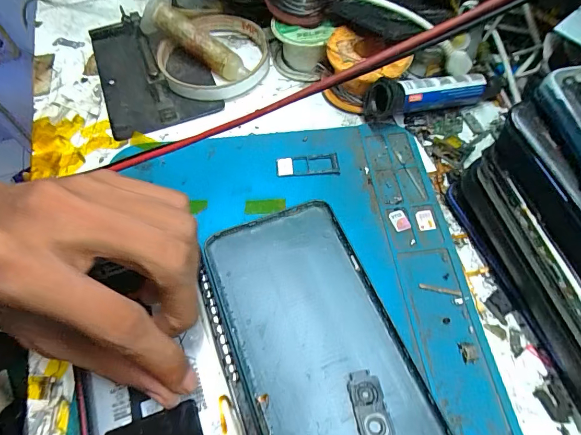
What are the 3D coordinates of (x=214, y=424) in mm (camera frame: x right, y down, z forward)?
(-33, 90, 146)

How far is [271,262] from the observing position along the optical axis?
19.3 cm

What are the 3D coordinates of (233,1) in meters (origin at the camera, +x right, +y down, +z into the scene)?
(-0.044, -0.164, 0.274)

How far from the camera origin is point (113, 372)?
0.428 ft

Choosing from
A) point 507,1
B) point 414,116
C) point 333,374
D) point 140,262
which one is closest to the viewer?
point 140,262

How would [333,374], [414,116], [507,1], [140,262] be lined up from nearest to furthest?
[140,262] → [507,1] → [333,374] → [414,116]

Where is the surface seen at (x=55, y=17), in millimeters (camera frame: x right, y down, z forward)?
(-214, -181, 312)

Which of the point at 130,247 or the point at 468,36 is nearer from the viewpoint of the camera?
the point at 130,247

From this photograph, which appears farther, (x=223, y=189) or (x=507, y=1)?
(x=223, y=189)

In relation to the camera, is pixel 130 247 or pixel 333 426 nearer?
pixel 130 247

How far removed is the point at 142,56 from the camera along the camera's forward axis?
0.901 ft

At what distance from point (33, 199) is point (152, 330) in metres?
0.059

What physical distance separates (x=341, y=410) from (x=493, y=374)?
0.073 metres

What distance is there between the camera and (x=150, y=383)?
0.129m

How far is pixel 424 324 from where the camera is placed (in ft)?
0.590

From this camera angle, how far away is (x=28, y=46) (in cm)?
118.0

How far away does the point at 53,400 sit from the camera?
155mm

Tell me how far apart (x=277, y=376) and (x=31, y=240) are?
117mm

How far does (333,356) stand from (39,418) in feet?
0.461

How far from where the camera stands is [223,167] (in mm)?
226

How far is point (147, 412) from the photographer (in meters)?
0.145

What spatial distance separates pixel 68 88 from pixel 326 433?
0.289 m

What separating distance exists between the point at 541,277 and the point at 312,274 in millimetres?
100
